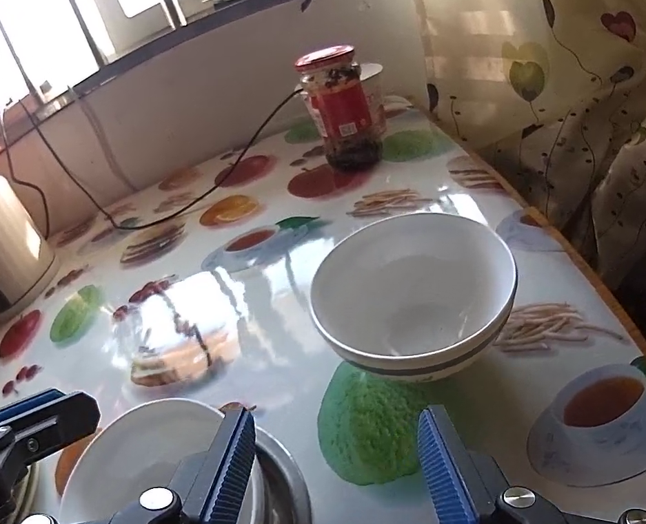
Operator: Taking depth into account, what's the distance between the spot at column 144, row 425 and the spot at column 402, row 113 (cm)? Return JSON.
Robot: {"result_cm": 52}
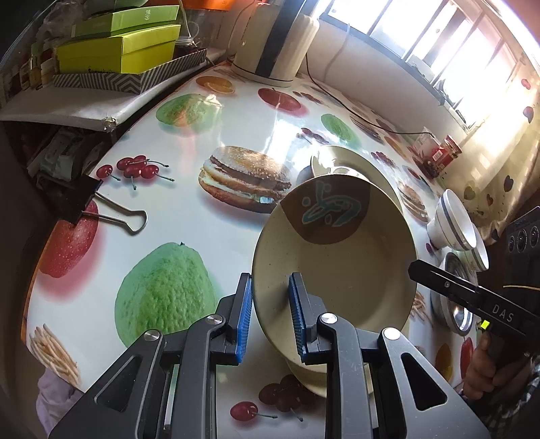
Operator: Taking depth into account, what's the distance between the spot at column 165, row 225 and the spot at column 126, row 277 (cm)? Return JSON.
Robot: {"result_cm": 5}
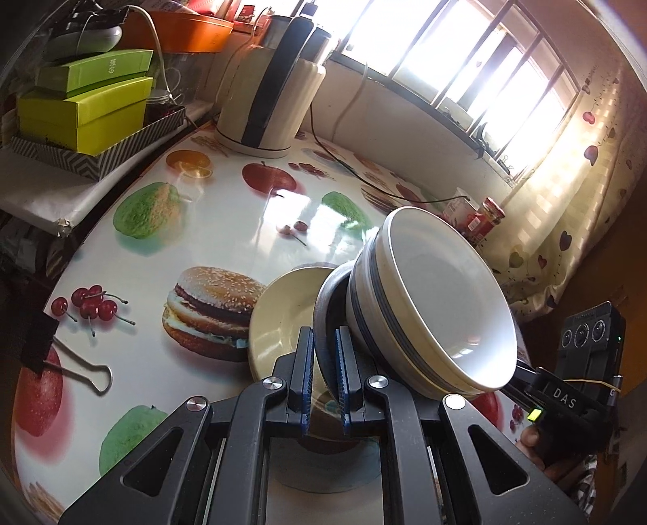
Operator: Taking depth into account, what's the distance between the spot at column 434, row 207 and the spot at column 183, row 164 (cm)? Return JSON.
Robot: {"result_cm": 60}
